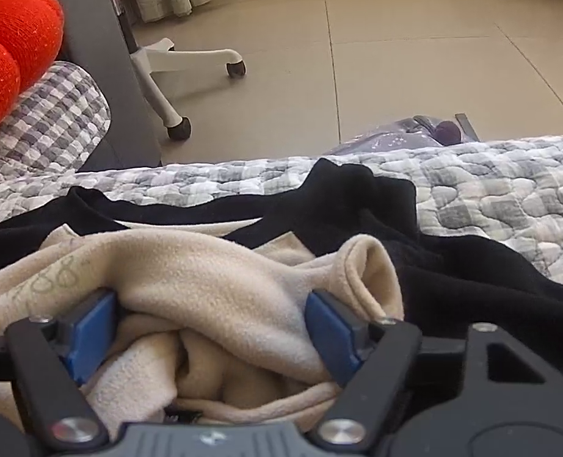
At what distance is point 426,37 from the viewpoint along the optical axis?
4.289 feet

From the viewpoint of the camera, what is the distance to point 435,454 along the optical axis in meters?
0.055

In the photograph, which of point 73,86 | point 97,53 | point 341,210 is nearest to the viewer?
point 341,210

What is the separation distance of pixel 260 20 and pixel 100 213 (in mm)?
1535

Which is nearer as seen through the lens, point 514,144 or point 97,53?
point 514,144

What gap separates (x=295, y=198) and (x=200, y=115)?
0.965m

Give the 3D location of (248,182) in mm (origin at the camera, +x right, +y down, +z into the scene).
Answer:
(-20, -28, 277)

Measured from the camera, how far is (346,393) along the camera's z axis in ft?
0.236

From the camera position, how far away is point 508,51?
1193mm

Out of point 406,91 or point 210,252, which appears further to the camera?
point 406,91

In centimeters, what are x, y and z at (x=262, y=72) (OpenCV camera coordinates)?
(-4.9, -45.1, 126.7)

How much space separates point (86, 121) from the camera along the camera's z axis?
1.833ft

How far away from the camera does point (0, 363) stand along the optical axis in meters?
0.078

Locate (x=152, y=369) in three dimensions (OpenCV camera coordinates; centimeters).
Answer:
(-3.3, 3.9, 11.5)

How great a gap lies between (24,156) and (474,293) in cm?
47.0

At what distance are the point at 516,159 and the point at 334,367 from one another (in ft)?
0.696

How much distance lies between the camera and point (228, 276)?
4.96 inches

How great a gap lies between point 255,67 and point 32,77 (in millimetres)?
944

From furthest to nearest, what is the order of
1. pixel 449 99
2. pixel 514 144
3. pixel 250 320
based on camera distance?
pixel 449 99
pixel 514 144
pixel 250 320

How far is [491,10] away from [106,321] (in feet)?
5.774

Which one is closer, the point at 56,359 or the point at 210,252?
the point at 56,359

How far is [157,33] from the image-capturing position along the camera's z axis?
1641 mm

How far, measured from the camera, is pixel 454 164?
0.257 meters
